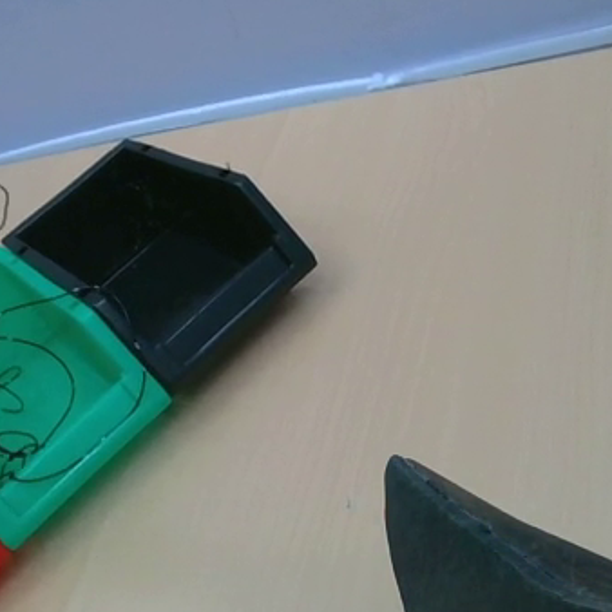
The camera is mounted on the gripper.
[request] From the camera's view, is the black plastic bin at (167,241) positioned to the right of the gripper?
a: No
b: Yes
[reply] a: No
[request] Determine whether the gripper lies to the right or left of the green plastic bin at (9,386) in image coordinates.
a: right
b: left
[reply] a: right
[request] Relative to the photo, should the black plastic bin at (167,241) be pushed down or up so it arrives at the green plastic bin at (9,386)?
a: up
b: down
[reply] b: down
